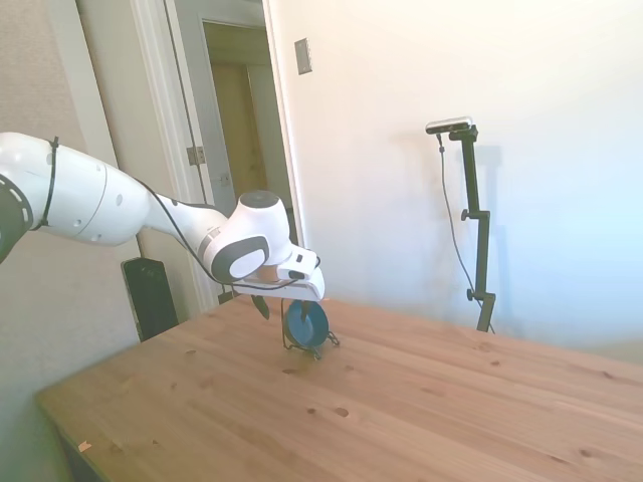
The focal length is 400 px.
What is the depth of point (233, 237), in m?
0.672
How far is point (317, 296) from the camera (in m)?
0.824
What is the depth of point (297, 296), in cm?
83.8
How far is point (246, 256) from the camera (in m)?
0.677
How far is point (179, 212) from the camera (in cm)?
69.9
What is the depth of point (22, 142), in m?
0.429
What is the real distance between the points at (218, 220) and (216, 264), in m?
0.096
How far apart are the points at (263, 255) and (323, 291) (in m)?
0.182
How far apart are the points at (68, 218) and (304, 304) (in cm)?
50.6
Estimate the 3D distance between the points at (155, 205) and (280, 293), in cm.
31.8
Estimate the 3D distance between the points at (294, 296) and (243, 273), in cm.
17.9
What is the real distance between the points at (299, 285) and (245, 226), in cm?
20.1
